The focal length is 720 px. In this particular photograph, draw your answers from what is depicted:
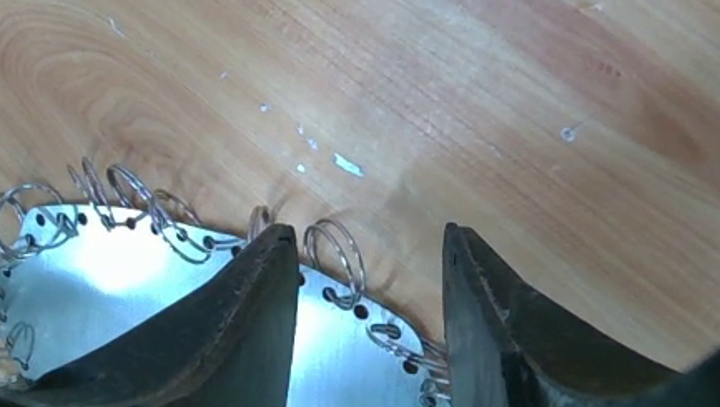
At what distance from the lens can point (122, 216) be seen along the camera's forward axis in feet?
0.699

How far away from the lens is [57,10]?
20.4 cm

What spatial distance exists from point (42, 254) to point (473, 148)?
0.150m

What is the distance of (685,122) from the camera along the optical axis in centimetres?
14.0

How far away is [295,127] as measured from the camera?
0.589 feet

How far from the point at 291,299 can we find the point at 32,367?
15.3 centimetres

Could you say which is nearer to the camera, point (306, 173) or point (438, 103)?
point (438, 103)

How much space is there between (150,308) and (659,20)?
161mm

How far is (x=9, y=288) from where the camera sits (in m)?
0.245

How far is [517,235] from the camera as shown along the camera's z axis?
0.530 ft

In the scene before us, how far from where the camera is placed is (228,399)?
84 millimetres

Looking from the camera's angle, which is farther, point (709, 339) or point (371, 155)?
point (371, 155)

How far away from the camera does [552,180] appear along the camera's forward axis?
154 mm

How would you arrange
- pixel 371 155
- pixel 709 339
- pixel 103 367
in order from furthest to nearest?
pixel 371 155, pixel 709 339, pixel 103 367

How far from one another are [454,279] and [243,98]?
0.088 meters

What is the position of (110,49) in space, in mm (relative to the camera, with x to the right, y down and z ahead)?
(-70, -44, 199)

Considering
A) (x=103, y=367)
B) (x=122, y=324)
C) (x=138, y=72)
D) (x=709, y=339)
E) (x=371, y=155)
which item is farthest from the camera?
(x=122, y=324)

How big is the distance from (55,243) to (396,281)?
0.117 meters

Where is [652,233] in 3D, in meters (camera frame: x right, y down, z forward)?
(0.061, 0.006, 0.148)

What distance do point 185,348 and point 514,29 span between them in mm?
99

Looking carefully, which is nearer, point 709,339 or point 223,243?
point 709,339

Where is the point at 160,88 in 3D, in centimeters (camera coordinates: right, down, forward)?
(-5.5, -3.2, 19.5)

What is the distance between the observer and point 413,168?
0.168 metres
